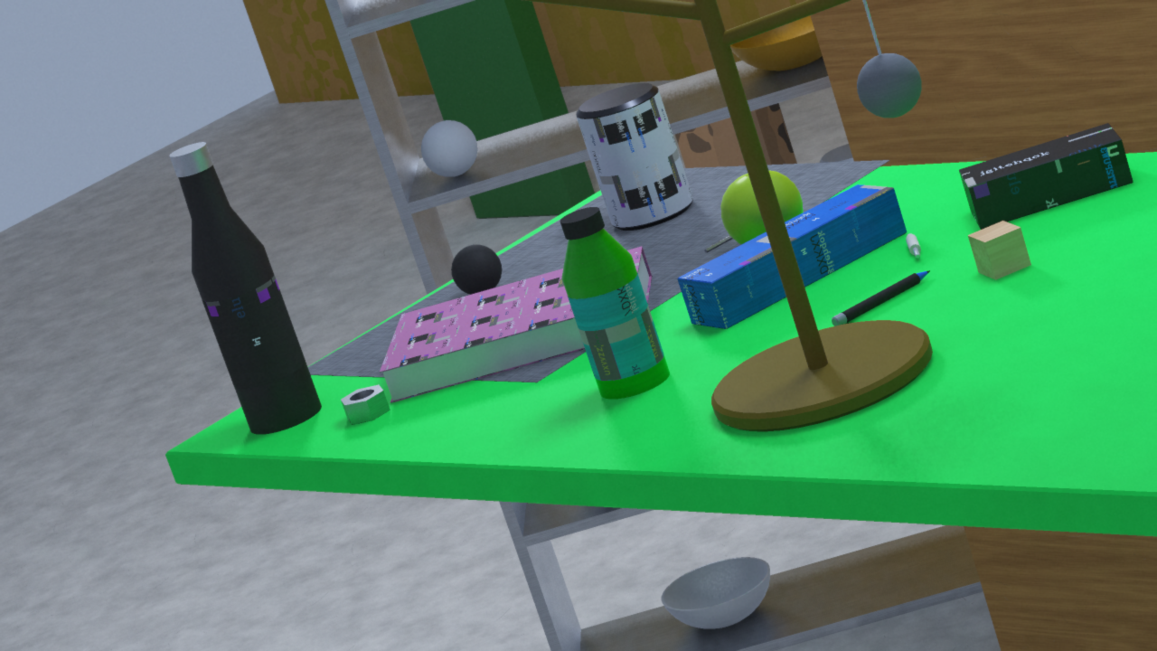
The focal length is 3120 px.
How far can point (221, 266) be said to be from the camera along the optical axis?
241.8 cm

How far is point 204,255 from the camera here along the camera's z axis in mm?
2423

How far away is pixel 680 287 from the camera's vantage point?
93.55 inches

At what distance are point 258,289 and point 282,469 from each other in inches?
5.64

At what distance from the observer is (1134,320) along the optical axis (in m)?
2.09

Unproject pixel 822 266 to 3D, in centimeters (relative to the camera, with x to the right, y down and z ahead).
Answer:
(18.6, -4.5, 239.0)

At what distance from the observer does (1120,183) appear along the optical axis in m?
2.37

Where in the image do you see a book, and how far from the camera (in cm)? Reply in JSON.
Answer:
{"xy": [486, 334], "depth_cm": 243.2}

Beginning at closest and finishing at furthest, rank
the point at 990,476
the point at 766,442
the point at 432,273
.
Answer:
the point at 990,476
the point at 766,442
the point at 432,273

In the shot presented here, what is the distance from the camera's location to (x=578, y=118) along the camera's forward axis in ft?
8.74

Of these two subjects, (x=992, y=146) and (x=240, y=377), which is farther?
(x=992, y=146)

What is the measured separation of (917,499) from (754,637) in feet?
6.24

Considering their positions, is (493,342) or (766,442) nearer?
(766,442)

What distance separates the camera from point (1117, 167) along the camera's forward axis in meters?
2.37

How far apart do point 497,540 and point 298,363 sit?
2.03 m

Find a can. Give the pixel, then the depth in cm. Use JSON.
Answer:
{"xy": [634, 156], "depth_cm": 265.1}

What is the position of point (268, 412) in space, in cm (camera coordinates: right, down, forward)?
(-24.3, 6.9, 245.4)

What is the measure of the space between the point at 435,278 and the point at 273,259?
9.042 feet

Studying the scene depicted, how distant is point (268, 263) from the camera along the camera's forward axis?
2445 mm
